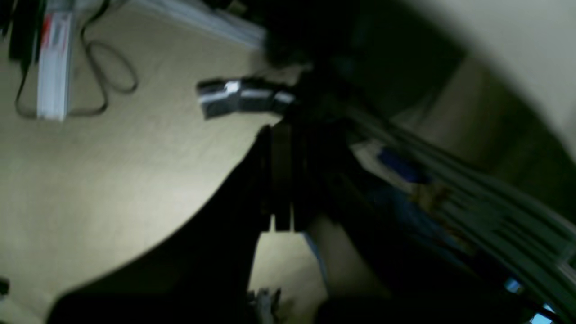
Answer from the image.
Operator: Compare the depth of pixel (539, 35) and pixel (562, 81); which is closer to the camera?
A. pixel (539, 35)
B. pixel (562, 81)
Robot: A.
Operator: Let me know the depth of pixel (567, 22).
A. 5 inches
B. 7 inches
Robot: B.
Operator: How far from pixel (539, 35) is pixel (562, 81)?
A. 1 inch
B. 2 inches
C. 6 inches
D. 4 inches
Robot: D.
